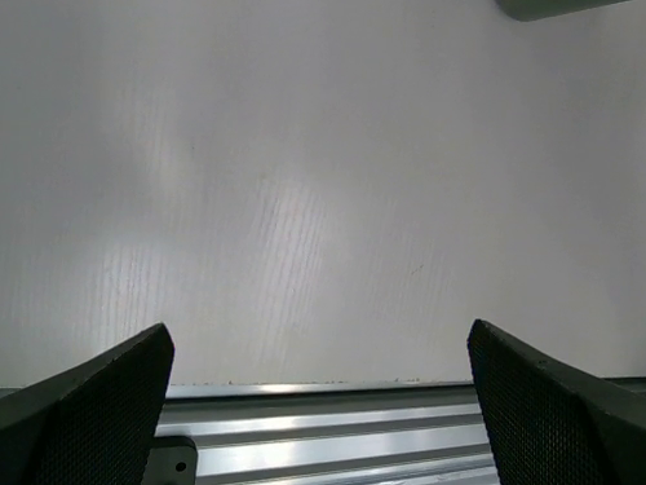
Query: Can you see whether the aluminium rail @ (333, 446) or the spot at (260, 301) is farther from the camera? Return JSON.
Result: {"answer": "aluminium rail @ (333, 446)"}
Query: Determine the distance from the spot at (260, 301) to the aluminium rail @ (333, 446). (in centimeters) No need to be exact. Return JSON.
Result: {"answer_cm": 13}
Query: I'm wondering how far the spot at (135, 427) is from the spot at (197, 198). (in centimeters) No need to be exact. Return JSON.
Result: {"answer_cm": 17}
Query: Can you measure the spot at (622, 245) to the spot at (84, 167)? (in centimeters) No need to be exact. Return JSON.
Result: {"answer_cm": 42}
Query: Work out how far the spot at (197, 198) is from the camera's viewpoint. (in centimeters) No need to be exact. Return JSON.
Result: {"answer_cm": 27}
Query: For my depth test, please say which of the spot at (135, 427) and the spot at (84, 167) is the farther object. Return JSON.
Result: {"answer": "spot at (84, 167)"}
Query: Please verify whether the lens is less than 20 cm from the spot at (622, 245). Return JSON.
Result: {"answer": false}
